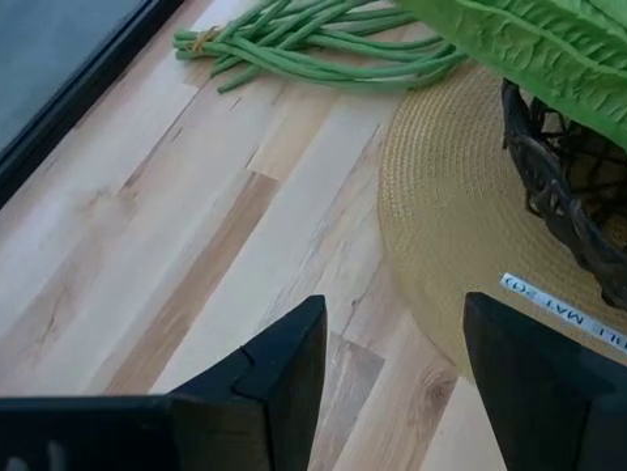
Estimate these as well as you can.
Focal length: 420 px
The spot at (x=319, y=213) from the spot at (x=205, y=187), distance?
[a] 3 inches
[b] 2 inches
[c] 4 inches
[c]
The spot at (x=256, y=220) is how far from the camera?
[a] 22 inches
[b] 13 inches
[b]
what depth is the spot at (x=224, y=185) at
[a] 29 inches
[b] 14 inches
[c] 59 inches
[b]
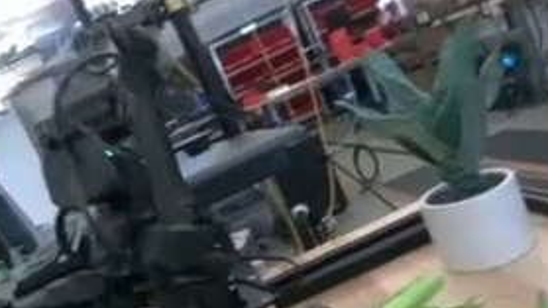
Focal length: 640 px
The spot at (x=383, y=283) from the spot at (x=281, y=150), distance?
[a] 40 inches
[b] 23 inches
[b]
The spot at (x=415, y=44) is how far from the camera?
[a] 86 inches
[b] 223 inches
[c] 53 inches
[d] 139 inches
[b]
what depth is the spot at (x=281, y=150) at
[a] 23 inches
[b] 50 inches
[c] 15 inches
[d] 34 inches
[b]
